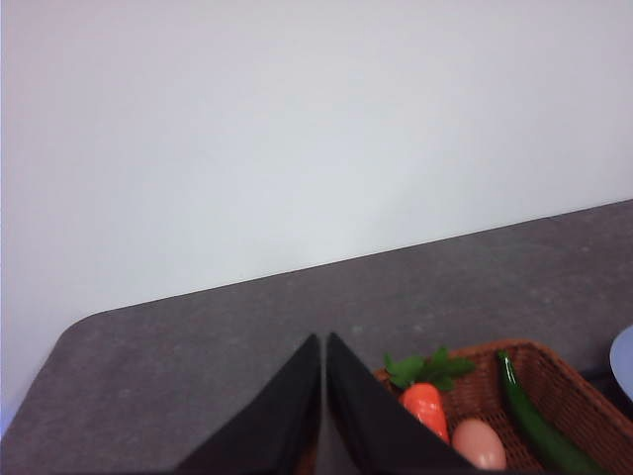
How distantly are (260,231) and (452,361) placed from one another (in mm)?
398

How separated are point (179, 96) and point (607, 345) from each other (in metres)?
0.636

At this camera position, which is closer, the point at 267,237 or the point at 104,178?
the point at 104,178

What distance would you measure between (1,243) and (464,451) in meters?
0.685

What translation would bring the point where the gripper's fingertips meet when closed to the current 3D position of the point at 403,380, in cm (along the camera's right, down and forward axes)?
(7.5, 10.7, 30.9)

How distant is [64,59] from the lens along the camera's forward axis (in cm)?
59.3

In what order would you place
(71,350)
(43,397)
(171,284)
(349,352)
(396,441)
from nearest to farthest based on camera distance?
1. (396,441)
2. (349,352)
3. (43,397)
4. (71,350)
5. (171,284)

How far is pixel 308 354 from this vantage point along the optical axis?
0.107m

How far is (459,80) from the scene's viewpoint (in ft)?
2.297

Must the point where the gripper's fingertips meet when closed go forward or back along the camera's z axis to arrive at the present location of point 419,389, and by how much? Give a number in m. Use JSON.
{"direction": "forward", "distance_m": 0.284}

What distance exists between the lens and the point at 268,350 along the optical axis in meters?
0.598

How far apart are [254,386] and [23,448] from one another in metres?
0.262

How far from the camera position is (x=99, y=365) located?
61.8 centimetres

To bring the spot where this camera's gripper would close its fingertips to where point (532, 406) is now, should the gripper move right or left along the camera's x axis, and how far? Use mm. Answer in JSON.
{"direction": "right", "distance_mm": 194}

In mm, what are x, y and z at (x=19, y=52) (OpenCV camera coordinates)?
(-394, -239, 580)

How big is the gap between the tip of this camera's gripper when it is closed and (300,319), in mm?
540

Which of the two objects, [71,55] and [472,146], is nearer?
[71,55]

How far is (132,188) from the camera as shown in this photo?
0.674 meters

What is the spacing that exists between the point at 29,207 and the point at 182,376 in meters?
0.342

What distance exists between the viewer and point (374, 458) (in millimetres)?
69

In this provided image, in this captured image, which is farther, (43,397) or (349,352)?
(43,397)

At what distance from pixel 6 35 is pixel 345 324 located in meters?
0.580

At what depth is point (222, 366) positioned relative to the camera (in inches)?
22.97

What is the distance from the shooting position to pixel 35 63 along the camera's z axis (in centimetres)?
58.8

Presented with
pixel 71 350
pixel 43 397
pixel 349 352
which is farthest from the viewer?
pixel 71 350

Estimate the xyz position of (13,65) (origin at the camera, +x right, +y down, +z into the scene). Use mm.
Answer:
(-405, -225, 585)

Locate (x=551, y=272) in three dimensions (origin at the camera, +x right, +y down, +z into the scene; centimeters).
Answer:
(34.2, 5.2, 67.9)
